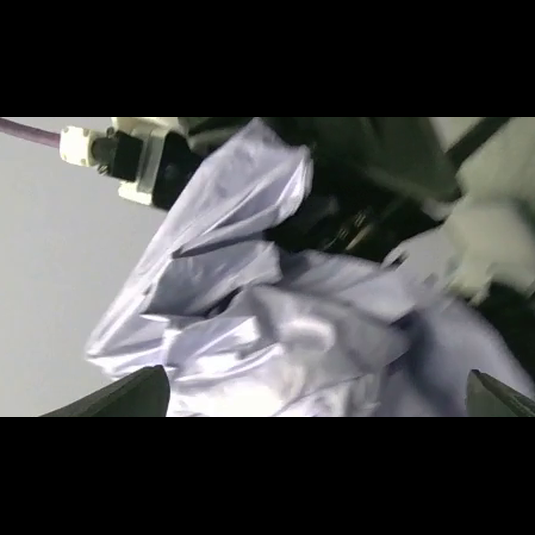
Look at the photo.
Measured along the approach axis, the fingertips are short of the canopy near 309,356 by 0.03m.
